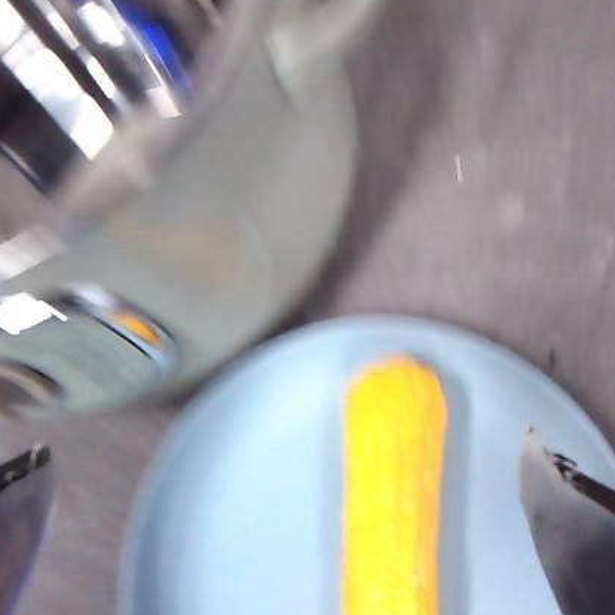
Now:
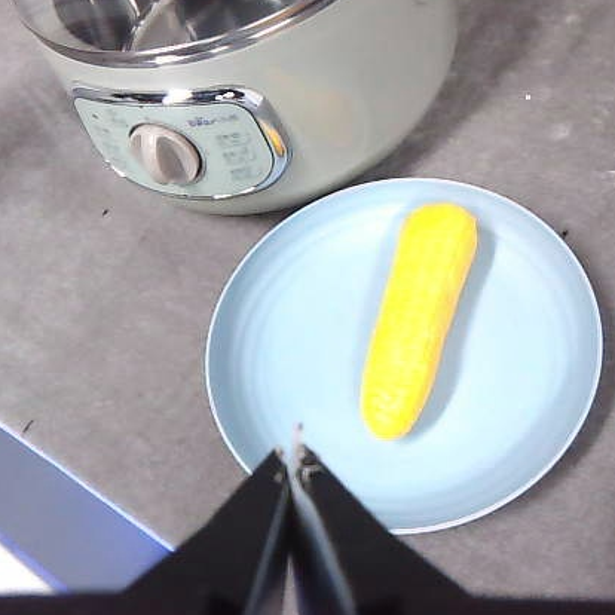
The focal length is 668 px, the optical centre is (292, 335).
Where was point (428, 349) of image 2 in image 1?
[421, 603]
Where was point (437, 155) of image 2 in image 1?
[362, 264]
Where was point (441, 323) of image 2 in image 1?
[429, 549]
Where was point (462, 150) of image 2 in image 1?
[394, 255]
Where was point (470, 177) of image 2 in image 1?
[412, 292]
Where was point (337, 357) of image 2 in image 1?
[299, 595]
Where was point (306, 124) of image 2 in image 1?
[182, 307]
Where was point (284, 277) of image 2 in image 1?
[205, 485]
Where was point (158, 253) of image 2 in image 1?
hidden
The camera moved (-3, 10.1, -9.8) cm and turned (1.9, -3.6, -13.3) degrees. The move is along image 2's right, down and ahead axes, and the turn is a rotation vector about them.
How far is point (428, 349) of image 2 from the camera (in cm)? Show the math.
Same point in image 1: (421, 603)
Lens distortion: small
Corrected for the turn = (421, 603) rotated by (-1.9, 3.6, 13.3) degrees = (397, 660)
Shift in y = 660 - 349 = 311 px
Pixels from centre = 660 - 335 = 325 px
Depth = (focal length * move down - pixels from centre * move ahead) / shift = (668 * 10.1 - 325 * (-9.8)) / 311 = (6746.8 - (-3185)) / 311 = 9931.8 / 311 = 31.9 cm
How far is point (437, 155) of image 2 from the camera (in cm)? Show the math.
Same point in image 1: (362, 264)
Lens distortion: small
Corrected for the turn = (362, 264) rotated by (-1.9, 3.6, 13.3) degrees = (416, 309)
Shift in y = 309 - 155 = 154 px
Pixels from centre = 309 - 335 = -26 px
Depth = (focal length * move down - pixels from centre * move ahead) / shift = (668 * 10.1 - (-26) * (-9.8)) / 154 = (6746.8 - 254.8) / 154 = 6492 / 154 = 42.2 cm
